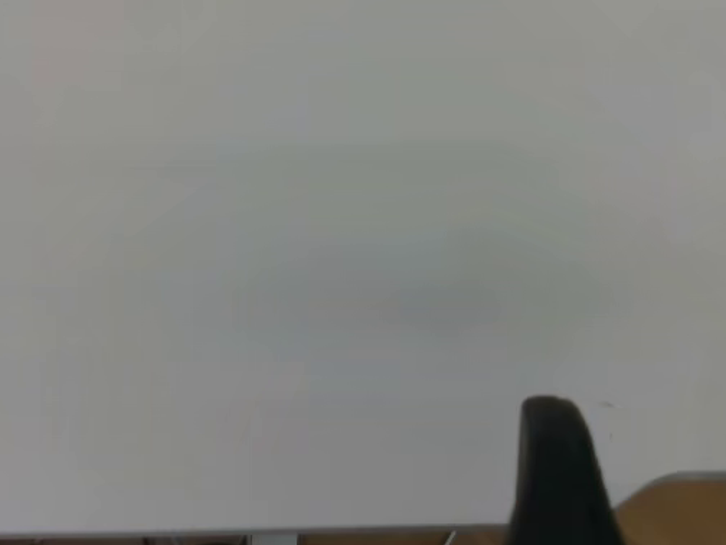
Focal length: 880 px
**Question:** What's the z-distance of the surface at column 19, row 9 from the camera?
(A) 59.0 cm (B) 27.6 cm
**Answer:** (A) 59.0 cm

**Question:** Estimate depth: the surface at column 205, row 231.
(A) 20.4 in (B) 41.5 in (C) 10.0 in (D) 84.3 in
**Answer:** (A) 20.4 in

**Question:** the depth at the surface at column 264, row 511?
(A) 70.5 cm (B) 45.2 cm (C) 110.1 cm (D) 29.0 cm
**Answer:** (B) 45.2 cm

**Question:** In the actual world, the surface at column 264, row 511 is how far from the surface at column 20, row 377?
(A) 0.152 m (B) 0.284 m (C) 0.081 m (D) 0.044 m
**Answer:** (A) 0.152 m

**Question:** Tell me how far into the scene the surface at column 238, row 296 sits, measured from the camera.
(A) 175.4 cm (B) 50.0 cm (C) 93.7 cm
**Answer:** (B) 50.0 cm

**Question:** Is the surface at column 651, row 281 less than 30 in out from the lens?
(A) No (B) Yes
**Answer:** (B) Yes

